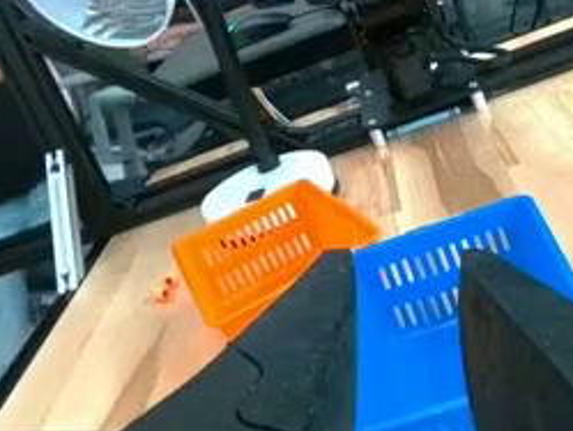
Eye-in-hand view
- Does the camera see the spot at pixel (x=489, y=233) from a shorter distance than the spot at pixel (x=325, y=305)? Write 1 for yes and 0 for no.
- 0
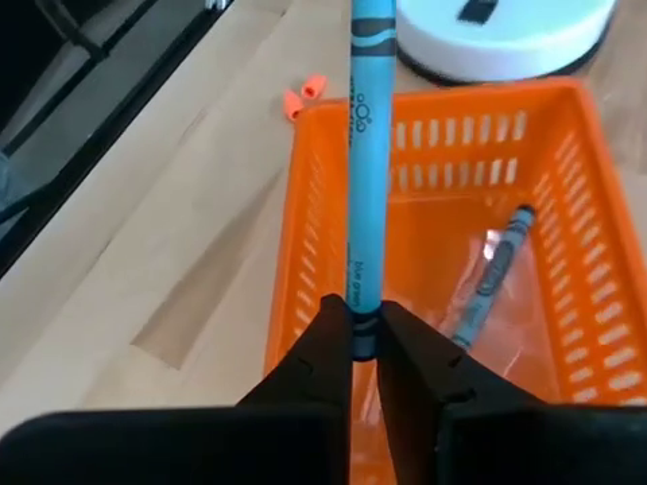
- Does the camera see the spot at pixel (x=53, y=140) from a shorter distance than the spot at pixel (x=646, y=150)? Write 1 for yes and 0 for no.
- 0
